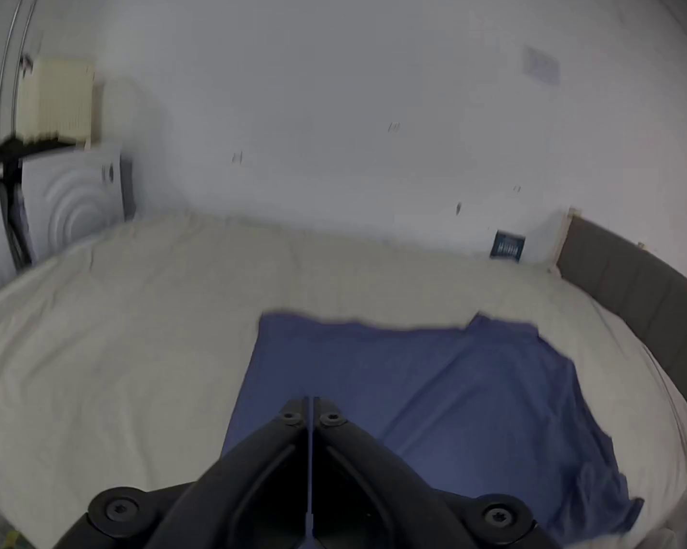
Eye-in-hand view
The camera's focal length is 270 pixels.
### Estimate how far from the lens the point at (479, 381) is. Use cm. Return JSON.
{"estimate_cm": 42.2}

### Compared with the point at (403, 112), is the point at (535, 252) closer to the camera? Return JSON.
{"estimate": false}

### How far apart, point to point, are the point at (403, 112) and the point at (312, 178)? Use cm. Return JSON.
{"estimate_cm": 46.6}

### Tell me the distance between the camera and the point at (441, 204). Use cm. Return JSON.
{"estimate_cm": 111.6}

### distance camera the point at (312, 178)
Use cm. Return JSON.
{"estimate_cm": 108.9}

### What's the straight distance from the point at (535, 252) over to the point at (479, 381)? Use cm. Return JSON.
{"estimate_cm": 109.4}

